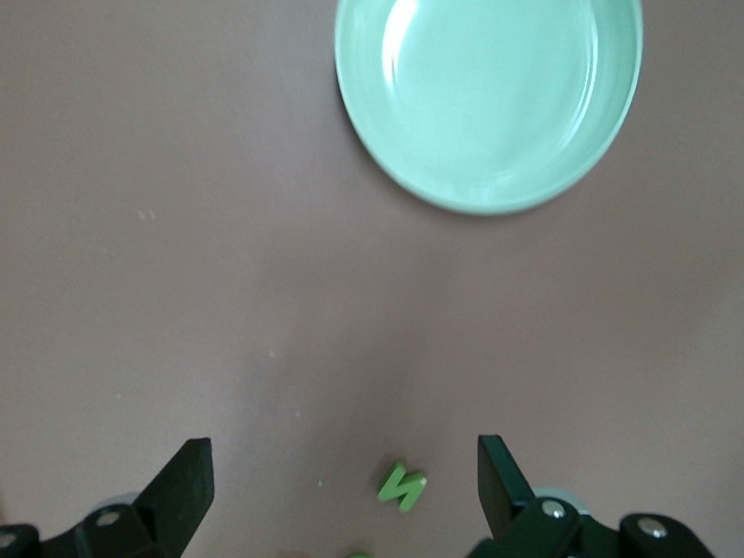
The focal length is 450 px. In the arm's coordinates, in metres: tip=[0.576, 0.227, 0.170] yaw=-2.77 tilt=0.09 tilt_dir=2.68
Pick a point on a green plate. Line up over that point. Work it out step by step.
Green plate: at (486, 104)
Going straight down, the gripper lands at: (343, 320)
Error right in the picture ≈ 0.102 m
Error up in the picture ≈ 0.151 m
Picture right, in the arm's axes = (cos(yaw), sin(yaw)) = (cos(-2.77), sin(-2.77)) = (-0.932, -0.363)
Picture up, in the arm's axes = (-sin(yaw), cos(yaw)) = (0.363, -0.932)
Move = error right * picture right + error up * picture up = 0.102 * (-0.932, -0.363) + 0.151 * (0.363, -0.932) = (-0.040, -0.178) m
New position = tip + move = (0.576, 0.227) + (-0.040, -0.178) = (0.536, 0.049) m
Length of the move = sqrt((-0.040)^2 + (-0.178)^2) = 0.182 m
Lined up to begin with (within 0.02 m)? 0.182 >= 0.02, so no
